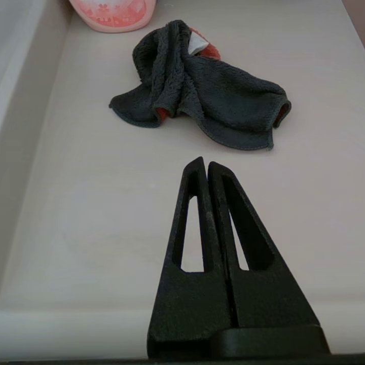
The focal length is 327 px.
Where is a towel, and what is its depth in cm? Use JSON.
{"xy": [199, 88], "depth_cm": 32.1}
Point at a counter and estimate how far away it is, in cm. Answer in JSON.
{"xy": [103, 218], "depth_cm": 28.8}
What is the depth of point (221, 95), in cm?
32.6
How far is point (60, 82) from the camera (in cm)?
37.1
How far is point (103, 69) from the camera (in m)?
0.380
